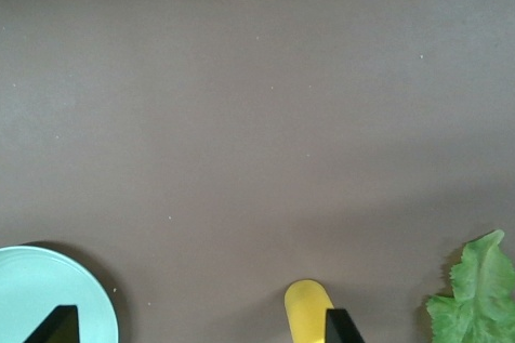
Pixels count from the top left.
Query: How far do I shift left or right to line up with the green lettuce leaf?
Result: Around 28.9 centimeters to the right.
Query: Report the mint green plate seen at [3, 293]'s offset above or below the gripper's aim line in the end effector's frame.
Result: Go 12.0 centimeters down.
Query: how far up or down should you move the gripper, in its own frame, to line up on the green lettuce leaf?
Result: Just 15.4 centimeters down.
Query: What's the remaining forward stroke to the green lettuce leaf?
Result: 27.7 centimeters forward.
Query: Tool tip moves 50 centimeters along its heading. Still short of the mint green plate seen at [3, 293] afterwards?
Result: No.
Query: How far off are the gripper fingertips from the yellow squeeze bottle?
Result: Distance is 27.4 centimeters.
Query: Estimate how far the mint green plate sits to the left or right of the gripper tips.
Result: It's 24.5 centimeters to the left.
